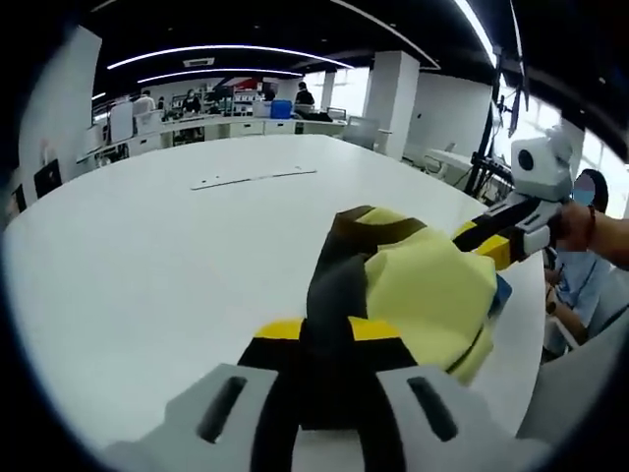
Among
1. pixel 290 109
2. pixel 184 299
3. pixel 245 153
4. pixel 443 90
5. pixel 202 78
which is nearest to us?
pixel 184 299

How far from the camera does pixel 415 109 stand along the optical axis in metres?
4.328

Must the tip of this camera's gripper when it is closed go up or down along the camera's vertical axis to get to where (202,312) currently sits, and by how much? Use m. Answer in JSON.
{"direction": "down", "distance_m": 0.019}

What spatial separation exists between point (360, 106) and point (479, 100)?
3.147 m

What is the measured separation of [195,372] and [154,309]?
0.075m

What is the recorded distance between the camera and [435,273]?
117 mm

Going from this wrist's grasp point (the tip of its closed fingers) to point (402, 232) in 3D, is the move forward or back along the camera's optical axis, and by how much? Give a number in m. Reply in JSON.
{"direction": "forward", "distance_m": 0.040}

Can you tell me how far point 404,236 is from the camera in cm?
16.2

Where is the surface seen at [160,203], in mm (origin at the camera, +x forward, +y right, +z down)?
(283, -292, -49)

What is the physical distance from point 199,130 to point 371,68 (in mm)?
4559

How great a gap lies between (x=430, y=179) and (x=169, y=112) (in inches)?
209.26

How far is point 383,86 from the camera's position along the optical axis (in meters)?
3.589

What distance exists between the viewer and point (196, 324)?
0.438ft

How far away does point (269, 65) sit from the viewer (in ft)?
16.200

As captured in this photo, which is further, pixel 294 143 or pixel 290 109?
pixel 290 109

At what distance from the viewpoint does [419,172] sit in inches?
26.88

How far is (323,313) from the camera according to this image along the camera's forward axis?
0.393 feet

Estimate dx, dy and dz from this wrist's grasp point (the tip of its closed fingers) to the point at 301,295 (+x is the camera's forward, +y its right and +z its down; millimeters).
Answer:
(57, -18, 8)

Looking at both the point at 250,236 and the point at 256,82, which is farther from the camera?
the point at 256,82

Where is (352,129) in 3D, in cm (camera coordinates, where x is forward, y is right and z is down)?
(271.6, 40.6, -145.3)

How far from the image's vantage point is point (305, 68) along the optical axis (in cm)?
539.1

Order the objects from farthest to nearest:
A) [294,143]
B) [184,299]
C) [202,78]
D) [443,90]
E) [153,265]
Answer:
[202,78] > [443,90] > [294,143] > [153,265] > [184,299]

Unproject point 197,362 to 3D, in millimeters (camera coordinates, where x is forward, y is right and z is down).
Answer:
(107, -93, 96)

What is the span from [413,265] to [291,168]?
0.427m

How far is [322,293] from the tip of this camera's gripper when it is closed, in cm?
1.2

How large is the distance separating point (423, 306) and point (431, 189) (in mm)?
520

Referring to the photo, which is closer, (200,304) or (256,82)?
(200,304)
